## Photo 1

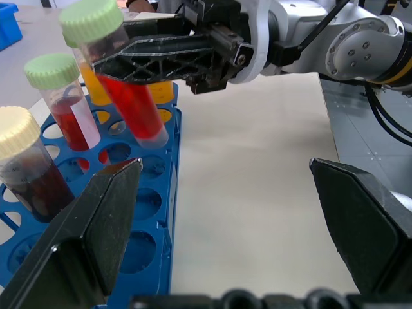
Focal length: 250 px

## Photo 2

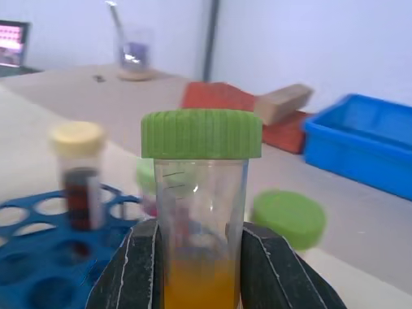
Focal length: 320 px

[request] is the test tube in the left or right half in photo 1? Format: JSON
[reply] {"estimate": "left"}
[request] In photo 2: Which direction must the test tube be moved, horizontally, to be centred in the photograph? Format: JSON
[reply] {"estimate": "right"}
